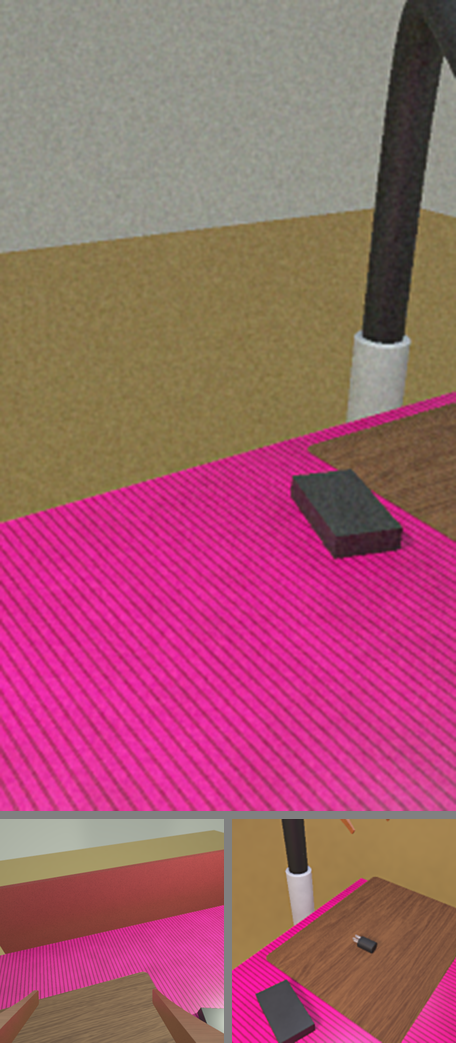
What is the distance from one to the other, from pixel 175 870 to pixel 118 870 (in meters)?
0.240

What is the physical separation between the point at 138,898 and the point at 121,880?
0.119m

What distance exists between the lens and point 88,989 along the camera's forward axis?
478 mm

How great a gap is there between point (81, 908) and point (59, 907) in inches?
3.33

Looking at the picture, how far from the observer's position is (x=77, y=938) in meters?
0.631

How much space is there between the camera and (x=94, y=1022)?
1.360 feet

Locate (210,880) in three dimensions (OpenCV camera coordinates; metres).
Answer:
(0.435, -0.222, 0.802)

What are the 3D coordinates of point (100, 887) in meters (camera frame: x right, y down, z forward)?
(-0.045, -0.161, 0.647)

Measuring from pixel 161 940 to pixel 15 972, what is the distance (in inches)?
19.36

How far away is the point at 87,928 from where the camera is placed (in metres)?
0.752

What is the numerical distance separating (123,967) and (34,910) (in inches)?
14.88

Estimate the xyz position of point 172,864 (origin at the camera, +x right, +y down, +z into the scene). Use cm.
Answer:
(23.2, -25.5, 68.4)

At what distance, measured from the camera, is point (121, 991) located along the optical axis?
18.68 inches

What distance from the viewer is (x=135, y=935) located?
25.26 inches

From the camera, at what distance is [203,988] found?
19.12 inches

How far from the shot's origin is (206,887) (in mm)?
820

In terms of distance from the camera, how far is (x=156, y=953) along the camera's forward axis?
22.76 inches
